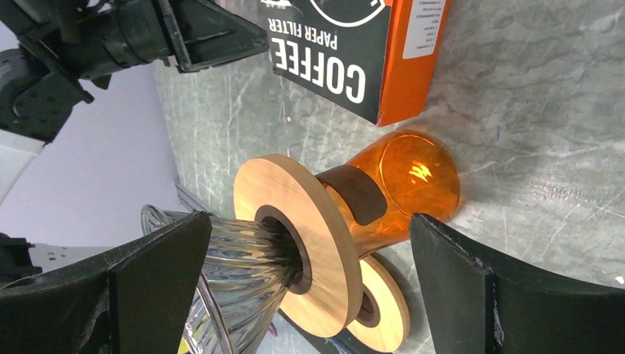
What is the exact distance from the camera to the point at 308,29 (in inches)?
10.44

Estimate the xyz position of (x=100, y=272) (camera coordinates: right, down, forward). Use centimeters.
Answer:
(-4.9, 2.2, 8.2)

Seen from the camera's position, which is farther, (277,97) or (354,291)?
(277,97)

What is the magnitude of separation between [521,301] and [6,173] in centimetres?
45.2

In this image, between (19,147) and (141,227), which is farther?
(141,227)

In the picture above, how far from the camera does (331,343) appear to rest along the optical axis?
0.512 meters

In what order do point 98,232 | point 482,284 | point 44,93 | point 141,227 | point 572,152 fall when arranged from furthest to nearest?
1. point 141,227
2. point 98,232
3. point 44,93
4. point 572,152
5. point 482,284

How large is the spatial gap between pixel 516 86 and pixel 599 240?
10.7 cm

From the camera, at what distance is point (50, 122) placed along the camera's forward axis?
34.7cm

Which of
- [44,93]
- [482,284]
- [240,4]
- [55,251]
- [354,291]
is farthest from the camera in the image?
[55,251]

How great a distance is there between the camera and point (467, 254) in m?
0.092

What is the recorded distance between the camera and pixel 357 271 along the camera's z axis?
17.7cm

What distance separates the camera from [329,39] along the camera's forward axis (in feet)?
0.829

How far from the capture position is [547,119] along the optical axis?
20.7 centimetres

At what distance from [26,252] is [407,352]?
0.494 m

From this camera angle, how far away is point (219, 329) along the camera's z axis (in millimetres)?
159

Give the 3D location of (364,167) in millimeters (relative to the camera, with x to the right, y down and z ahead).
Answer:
(37, -7, 245)

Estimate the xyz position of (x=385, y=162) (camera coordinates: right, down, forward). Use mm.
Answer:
(52, -10, 250)

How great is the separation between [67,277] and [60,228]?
861 millimetres

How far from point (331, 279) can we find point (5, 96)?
33.6 centimetres

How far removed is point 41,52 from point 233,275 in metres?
0.293

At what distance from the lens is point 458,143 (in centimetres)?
25.9
